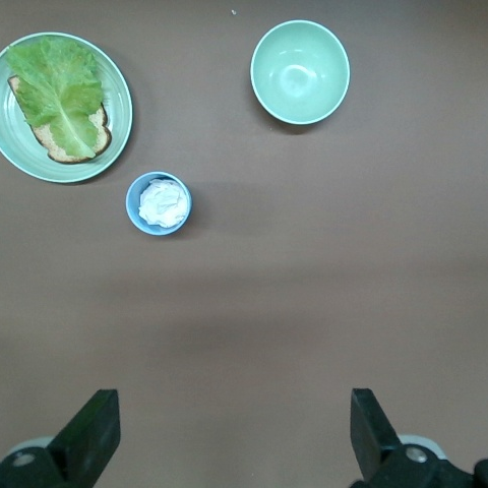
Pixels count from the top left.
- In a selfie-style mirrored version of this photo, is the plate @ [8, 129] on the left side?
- No.
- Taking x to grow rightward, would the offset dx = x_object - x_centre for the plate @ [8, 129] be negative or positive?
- Negative.
